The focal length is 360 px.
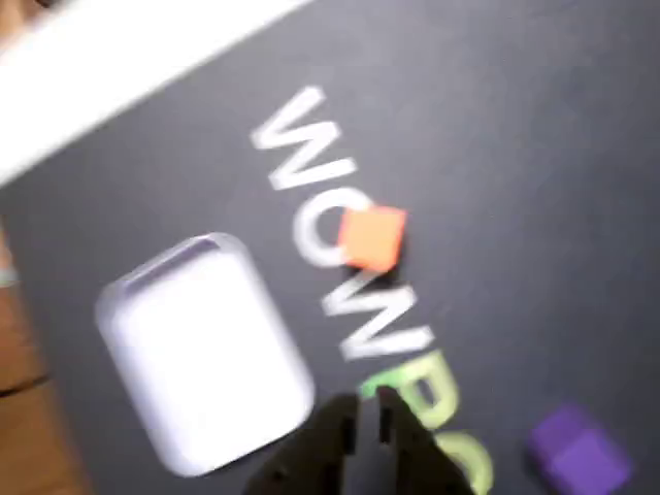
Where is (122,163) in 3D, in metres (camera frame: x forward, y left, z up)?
(0.222, 0.127, 0.055)

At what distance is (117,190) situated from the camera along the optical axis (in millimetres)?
223

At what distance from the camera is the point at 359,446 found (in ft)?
0.66

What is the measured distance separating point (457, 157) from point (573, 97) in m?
0.07

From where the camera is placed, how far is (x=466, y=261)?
0.20 m

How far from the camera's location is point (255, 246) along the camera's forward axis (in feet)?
0.70

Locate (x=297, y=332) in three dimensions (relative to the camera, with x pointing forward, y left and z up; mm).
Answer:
(211, 18, -47)

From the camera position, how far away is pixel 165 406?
218mm

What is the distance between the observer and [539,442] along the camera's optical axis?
168mm

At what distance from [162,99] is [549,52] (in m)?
0.22

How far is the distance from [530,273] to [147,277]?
0.22 m

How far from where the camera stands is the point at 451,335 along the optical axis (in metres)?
0.20

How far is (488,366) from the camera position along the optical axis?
0.644ft

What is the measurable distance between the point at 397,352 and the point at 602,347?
0.11 m

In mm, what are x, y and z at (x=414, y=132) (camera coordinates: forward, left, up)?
(200, -48, 67)

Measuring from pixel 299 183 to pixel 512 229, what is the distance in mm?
121

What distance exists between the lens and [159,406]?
0.22 metres

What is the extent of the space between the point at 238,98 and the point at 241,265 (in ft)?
0.32
